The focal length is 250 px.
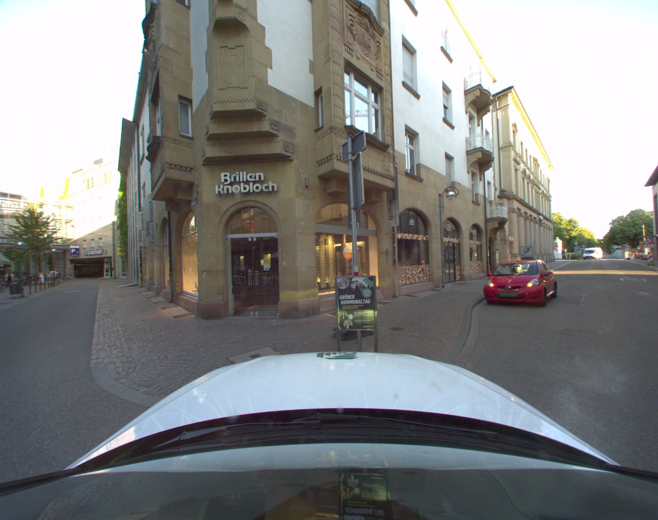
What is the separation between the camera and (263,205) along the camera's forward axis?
6.72m

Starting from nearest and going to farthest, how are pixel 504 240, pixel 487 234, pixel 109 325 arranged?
pixel 109 325 < pixel 487 234 < pixel 504 240

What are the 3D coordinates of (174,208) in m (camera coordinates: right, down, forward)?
(-5.65, -1.74, 8.72)

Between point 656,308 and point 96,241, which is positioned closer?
point 656,308

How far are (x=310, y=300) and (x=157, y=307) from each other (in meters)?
6.23

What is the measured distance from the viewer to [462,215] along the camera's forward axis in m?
14.8

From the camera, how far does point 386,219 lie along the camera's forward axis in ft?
31.0

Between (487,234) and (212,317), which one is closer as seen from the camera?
(212,317)

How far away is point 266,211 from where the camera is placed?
685 centimetres

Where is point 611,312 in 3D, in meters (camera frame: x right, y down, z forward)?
(6.96, 1.34, 6.16)

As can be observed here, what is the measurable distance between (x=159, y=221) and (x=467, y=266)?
17.2m

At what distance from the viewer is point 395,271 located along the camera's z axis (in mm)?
9604

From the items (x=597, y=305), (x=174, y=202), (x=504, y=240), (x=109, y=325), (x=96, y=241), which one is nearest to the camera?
(x=109, y=325)

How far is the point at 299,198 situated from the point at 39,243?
41.3m

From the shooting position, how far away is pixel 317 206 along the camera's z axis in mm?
7162

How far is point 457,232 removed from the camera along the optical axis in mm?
15071

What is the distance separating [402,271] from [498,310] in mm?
3949

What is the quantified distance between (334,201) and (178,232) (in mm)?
6373

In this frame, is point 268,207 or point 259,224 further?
point 259,224

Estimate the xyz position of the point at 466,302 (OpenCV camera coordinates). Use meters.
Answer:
(4.37, 1.43, 8.10)

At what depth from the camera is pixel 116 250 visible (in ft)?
99.7

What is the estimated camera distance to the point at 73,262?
137 feet

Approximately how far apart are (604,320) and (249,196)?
29.4 ft
